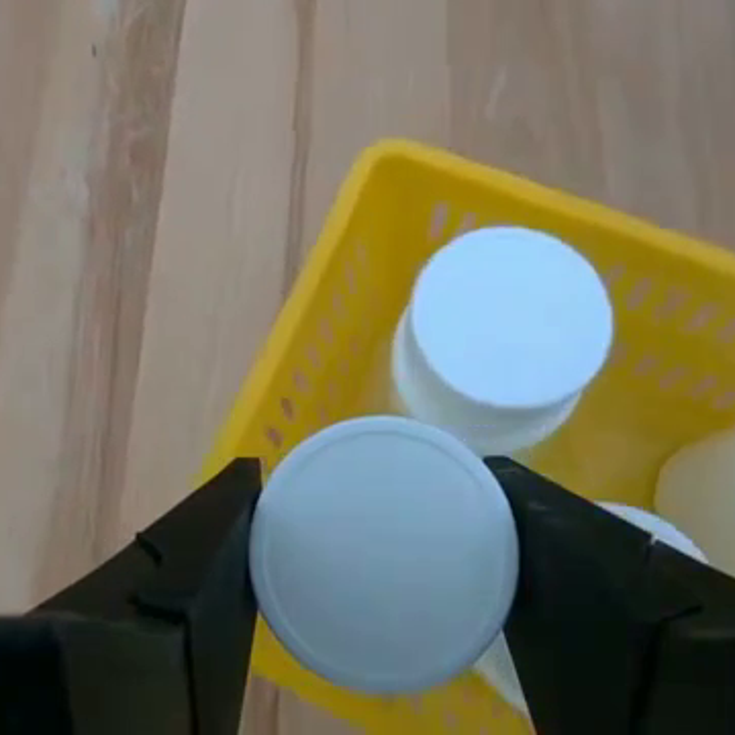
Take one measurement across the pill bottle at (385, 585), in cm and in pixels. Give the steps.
True size: about 3.6 cm
Edges: (375, 416), (392, 695)
Size in the image = sqrt((392 - 375)^2 + (695 - 416)^2) = 280 px
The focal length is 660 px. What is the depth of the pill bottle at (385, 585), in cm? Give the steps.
Distance = focal length * true size / size in the image = 660 * 3.6 / 280 = 8.5 cm
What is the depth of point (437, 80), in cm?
21.8
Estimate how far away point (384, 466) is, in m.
0.093
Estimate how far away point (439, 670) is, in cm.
8.4
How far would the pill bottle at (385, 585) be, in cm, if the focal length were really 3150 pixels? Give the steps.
Distance = focal length * true size / size in the image = 3150 * 3.6 / 280 = 40.5 cm
